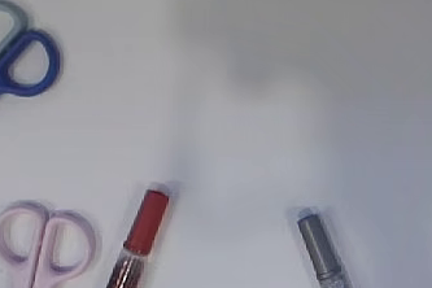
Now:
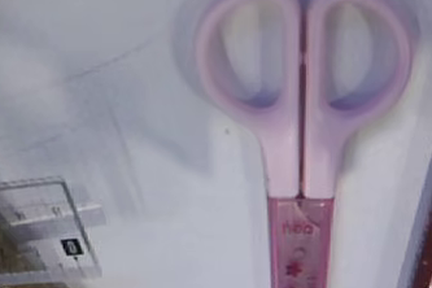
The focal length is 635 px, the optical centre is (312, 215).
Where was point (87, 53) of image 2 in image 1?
out of view
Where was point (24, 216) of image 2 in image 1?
out of view
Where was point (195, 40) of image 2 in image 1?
out of view
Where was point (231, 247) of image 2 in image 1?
out of view
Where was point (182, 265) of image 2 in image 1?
out of view
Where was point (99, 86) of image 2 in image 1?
out of view
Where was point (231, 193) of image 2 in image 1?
out of view
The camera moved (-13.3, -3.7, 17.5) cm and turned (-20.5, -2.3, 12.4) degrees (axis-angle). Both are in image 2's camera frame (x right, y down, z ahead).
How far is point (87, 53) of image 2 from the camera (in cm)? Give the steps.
In image 1: out of view, so can't triangulate
Depth ≈ 16.1 cm
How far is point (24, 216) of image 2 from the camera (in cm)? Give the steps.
In image 1: out of view, so can't triangulate
Depth ≈ 17.9 cm
